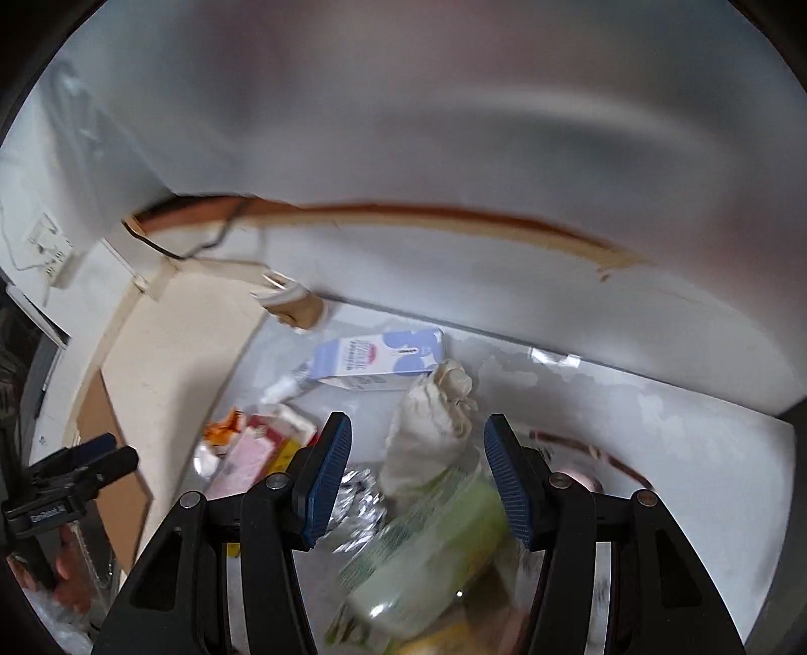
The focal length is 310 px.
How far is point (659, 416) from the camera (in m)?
0.177
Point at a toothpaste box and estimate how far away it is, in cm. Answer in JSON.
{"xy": [377, 362], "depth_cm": 22.6}
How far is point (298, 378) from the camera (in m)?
0.255
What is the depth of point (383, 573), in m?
0.124
